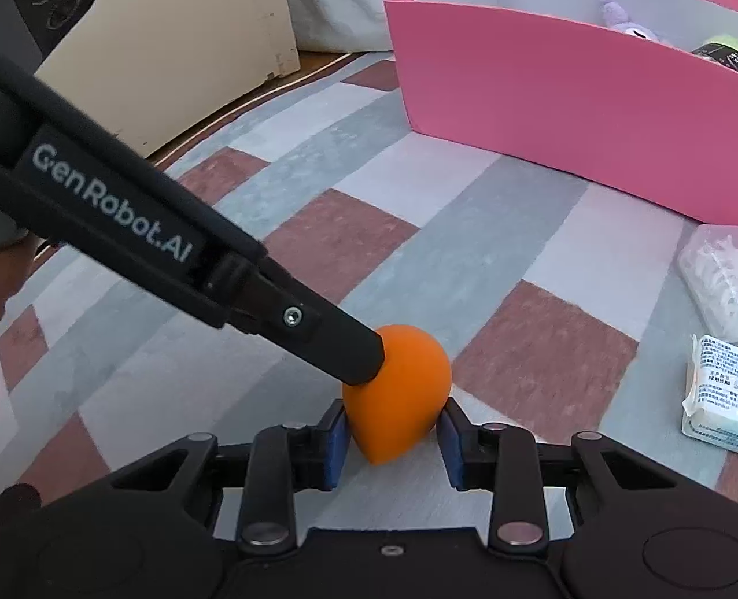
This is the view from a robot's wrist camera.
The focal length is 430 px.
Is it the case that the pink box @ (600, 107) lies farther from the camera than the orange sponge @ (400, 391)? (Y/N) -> Y
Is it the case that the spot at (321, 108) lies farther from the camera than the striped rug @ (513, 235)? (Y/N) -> Y
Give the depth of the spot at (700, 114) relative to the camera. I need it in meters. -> 0.160 meters
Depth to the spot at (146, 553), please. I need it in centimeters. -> 4.8 centimeters
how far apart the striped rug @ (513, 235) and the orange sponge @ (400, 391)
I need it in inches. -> 5.7 inches
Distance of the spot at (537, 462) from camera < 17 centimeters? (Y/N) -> Y
